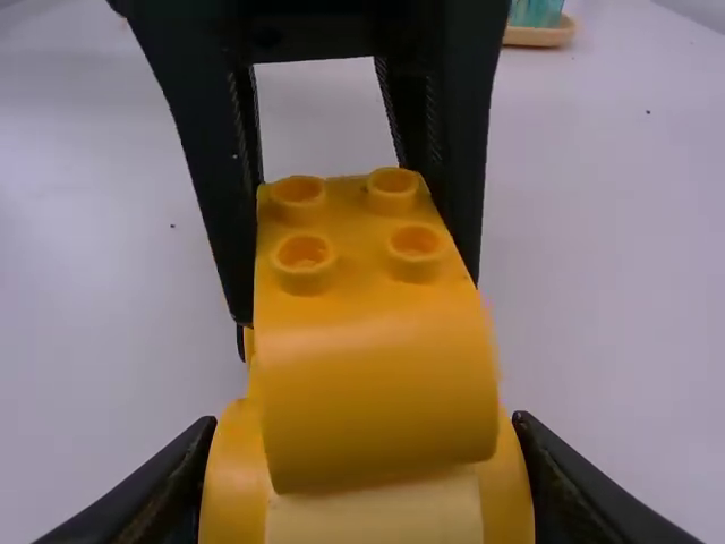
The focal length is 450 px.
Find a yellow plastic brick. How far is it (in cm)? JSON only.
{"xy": [374, 342], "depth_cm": 6.3}
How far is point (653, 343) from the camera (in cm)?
13.9
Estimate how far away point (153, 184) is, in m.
0.192
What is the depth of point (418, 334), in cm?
6.4
